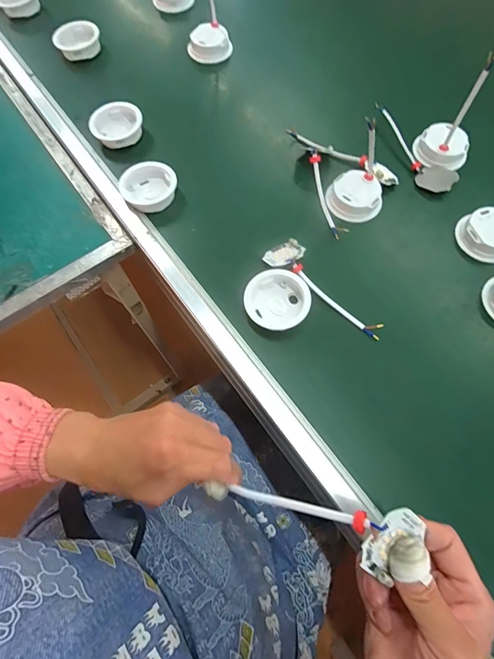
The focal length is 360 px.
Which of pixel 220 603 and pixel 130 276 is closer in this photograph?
pixel 220 603

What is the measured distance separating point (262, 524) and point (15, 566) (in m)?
0.306

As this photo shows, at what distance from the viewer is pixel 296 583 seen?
44.4cm

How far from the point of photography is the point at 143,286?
0.970m

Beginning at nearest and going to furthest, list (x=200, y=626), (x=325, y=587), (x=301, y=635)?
(x=200, y=626) < (x=301, y=635) < (x=325, y=587)

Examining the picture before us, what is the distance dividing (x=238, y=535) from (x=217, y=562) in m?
0.040

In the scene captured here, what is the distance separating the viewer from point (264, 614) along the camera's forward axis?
0.394 meters

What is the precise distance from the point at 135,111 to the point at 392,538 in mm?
585

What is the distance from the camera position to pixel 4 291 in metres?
0.445

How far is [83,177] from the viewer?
0.507 m

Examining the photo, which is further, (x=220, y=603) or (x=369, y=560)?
(x=220, y=603)

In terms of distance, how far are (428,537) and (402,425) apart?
0.252 m

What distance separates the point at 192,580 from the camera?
35.3 centimetres

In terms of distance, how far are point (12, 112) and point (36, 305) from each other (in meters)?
0.349

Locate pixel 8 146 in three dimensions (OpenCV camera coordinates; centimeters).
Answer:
(-35.7, -27.4, 53.9)

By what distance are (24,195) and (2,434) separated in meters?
0.378

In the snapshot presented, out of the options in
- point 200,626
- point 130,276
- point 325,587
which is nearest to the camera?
point 200,626

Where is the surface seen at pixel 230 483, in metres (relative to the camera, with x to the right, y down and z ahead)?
(-0.013, 0.119, 0.278)

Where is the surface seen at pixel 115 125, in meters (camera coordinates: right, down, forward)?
(-0.197, -0.305, 0.539)

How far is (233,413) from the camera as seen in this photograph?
580mm

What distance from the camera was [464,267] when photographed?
44.1 cm

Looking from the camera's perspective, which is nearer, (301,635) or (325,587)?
(301,635)

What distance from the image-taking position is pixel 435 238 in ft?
1.502
